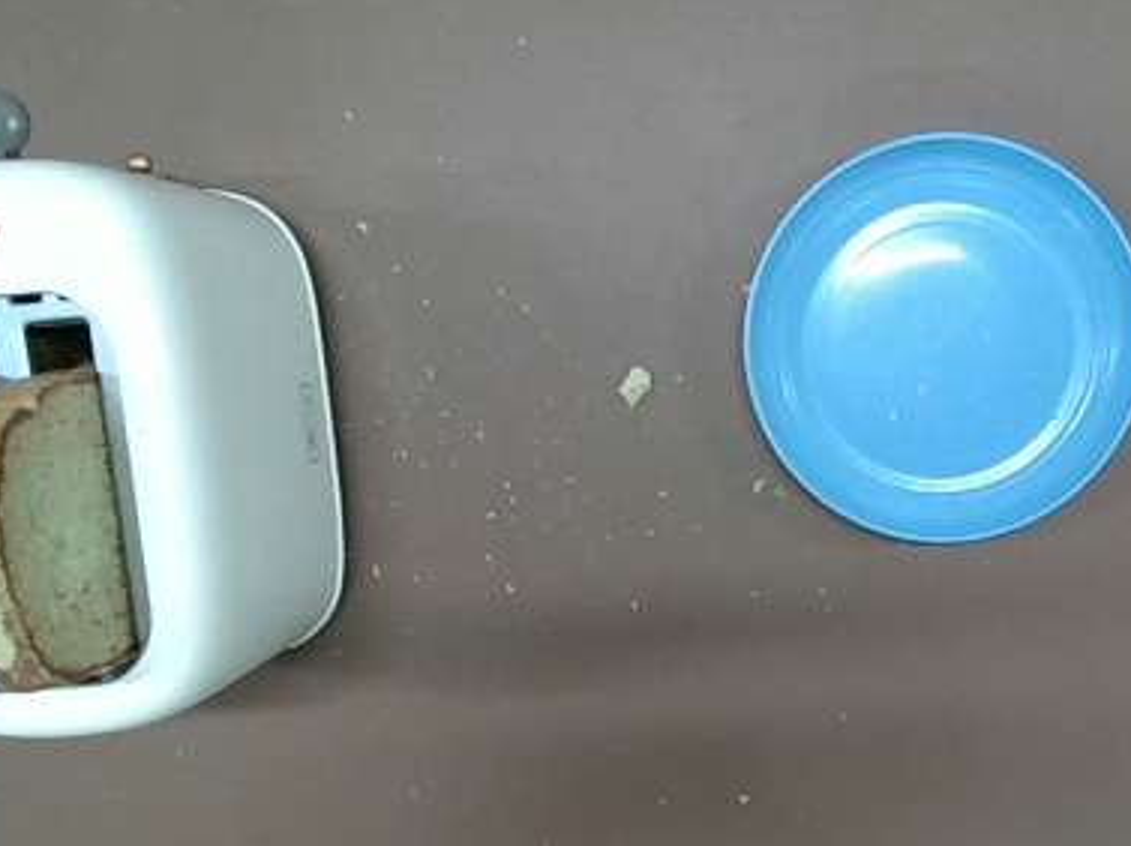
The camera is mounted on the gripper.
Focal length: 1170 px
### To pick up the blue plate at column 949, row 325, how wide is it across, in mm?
200 millimetres

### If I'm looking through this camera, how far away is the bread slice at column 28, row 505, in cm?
38.9 centimetres

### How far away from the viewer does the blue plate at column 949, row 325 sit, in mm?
583 millimetres

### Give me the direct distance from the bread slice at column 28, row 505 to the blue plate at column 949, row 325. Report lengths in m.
0.405 metres

